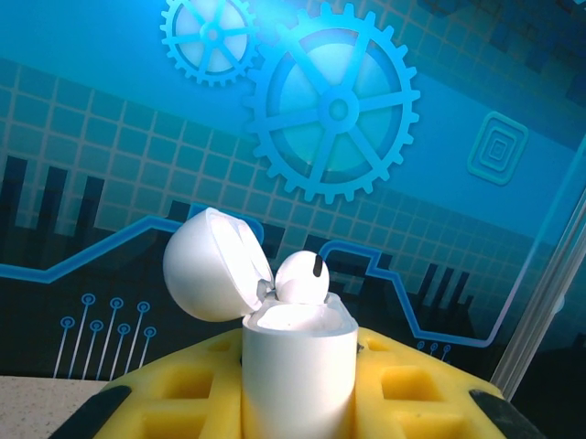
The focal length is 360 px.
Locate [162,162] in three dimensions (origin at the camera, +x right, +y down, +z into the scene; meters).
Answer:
(-0.177, -0.077, 0.481)

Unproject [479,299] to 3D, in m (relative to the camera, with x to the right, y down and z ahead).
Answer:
(0.390, 0.169, 0.740)

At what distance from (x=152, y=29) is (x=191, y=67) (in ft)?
0.20

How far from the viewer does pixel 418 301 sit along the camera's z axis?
0.69m

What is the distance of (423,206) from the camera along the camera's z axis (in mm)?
636

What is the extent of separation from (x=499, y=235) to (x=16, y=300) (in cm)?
82.1

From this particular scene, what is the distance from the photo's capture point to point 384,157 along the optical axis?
58.7 centimetres

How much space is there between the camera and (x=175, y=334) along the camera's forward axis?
54.8 centimetres

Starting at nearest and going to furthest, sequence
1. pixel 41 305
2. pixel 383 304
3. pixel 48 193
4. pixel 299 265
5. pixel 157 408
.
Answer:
pixel 157 408
pixel 299 265
pixel 48 193
pixel 41 305
pixel 383 304

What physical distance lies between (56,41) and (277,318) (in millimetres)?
491

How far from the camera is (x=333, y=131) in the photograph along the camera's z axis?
0.55m

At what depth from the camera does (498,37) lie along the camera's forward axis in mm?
590

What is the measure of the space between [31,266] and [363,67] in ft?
1.77

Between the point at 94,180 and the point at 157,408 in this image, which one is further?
the point at 94,180

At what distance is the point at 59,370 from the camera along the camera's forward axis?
504 mm

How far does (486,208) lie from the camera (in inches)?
26.85

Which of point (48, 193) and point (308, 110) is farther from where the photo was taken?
point (308, 110)

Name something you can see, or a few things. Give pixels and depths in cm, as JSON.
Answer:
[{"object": "white charging case", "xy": [299, 367], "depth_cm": 5.6}]
